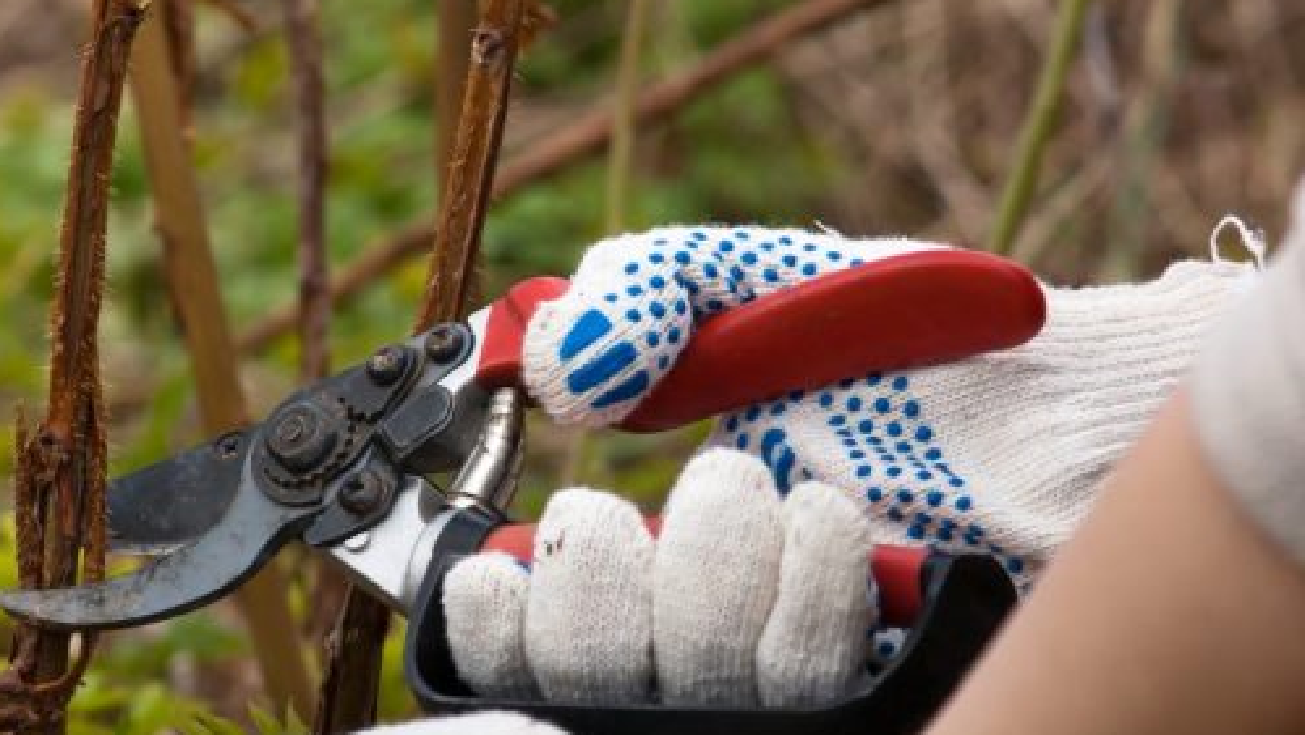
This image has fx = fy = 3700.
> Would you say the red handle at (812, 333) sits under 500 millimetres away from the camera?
no
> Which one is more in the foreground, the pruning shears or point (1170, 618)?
point (1170, 618)
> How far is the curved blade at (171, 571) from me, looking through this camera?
787 millimetres
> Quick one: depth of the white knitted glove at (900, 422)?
776 millimetres
